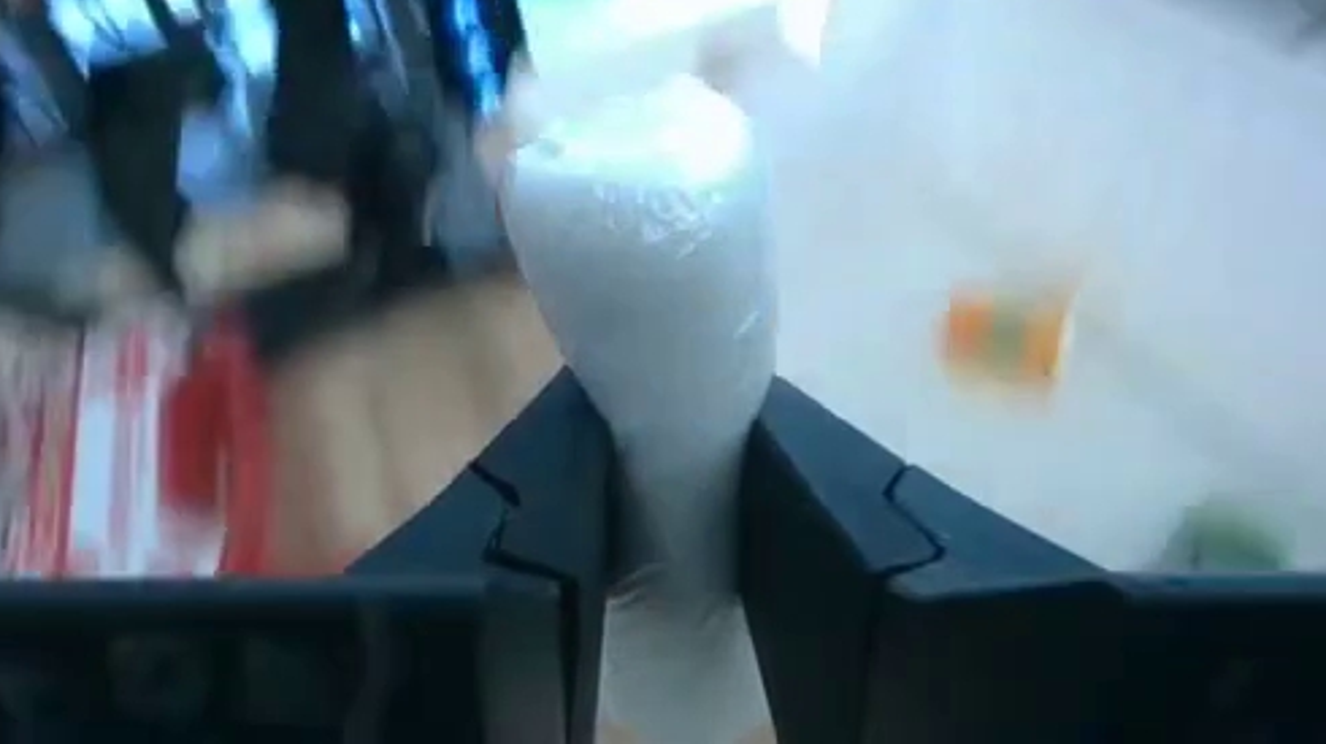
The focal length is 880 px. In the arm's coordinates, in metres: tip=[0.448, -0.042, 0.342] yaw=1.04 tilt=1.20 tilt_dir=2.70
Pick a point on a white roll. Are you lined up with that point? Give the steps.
White roll: at (639, 285)
Going straight down, the gripper lands at: (684, 409)
Error right in the picture ≈ 0.001 m
Error up in the picture ≈ -0.013 m (measured in the arm's xy plane; from this camera angle, the point appears above the landing spot)
Picture right, in the arm's axes = (cos(yaw), sin(yaw)) = (cos(1.04), sin(1.04)) = (0.506, 0.862)
Picture up, in the arm's axes = (-sin(yaw), cos(yaw)) = (-0.862, 0.506)
Move = error right * picture right + error up * picture up = 0.001 * (0.506, 0.862) + (-0.013) * (-0.862, 0.506) = (0.012, -0.006) m
New position = tip + move = (0.448, -0.042) + (0.012, -0.006) = (0.460, -0.048) m
Length of the move = sqrt(0.012^2 + (-0.006)^2) = 0.013 m
Lined up (within 0.02 m)? 0.013 < 0.02, so yes
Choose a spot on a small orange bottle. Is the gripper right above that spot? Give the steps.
Small orange bottle: at (1005, 334)
Going straight down, the gripper lands at: (684, 409)
Error right in the picture ≈ 0.155 m
Error up in the picture ≈ 0.269 m
Picture right, in the arm's axes = (cos(yaw), sin(yaw)) = (cos(1.04), sin(1.04)) = (0.506, 0.862)
Picture up, in the arm's axes = (-sin(yaw), cos(yaw)) = (-0.862, 0.506)
Move = error right * picture right + error up * picture up = 0.155 * (0.506, 0.862) + 0.269 * (-0.862, 0.506) = (-0.153, 0.270) m
New position = tip + move = (0.448, -0.042) + (-0.153, 0.270) = (0.295, 0.228) m
Length of the move = sqrt((-0.153)^2 + 0.270^2) = 0.310 m
Lined up (within 0.02 m)? 0.310 >= 0.02, so no
